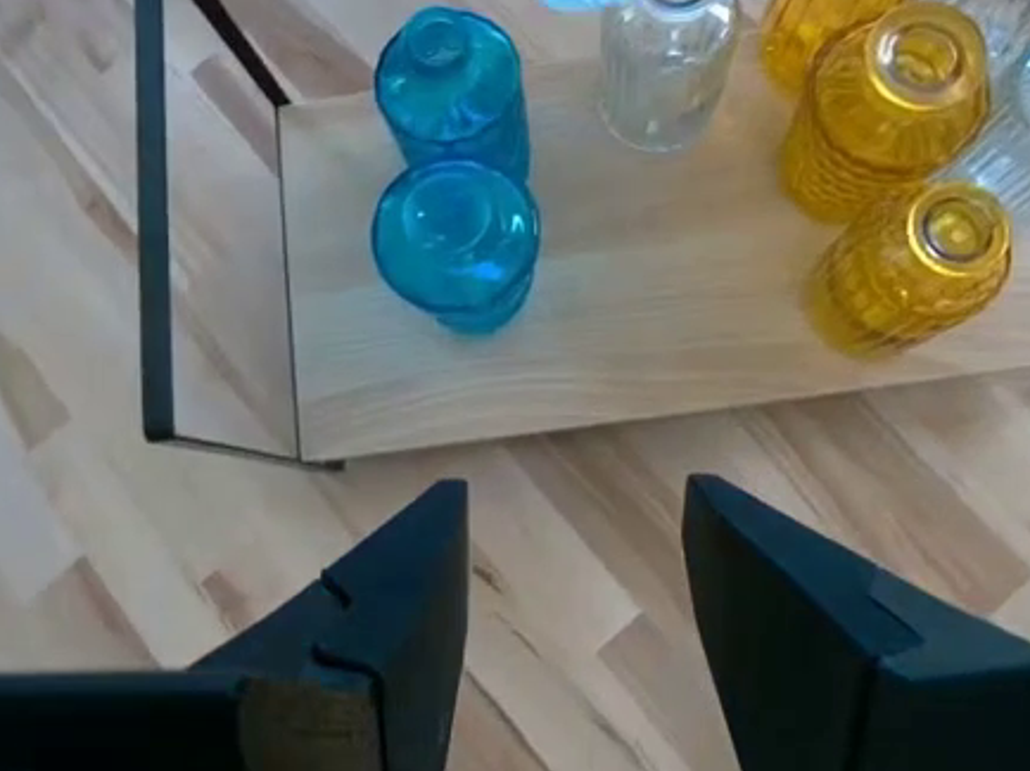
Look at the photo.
Query: If a printed copy of the photo were rotated by 180 degrees twice, where would the yellow vase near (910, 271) be, right or left?
Result: Right.
Query: Would turning the camera right swing it toward or away from the yellow vase?
Result: Toward.
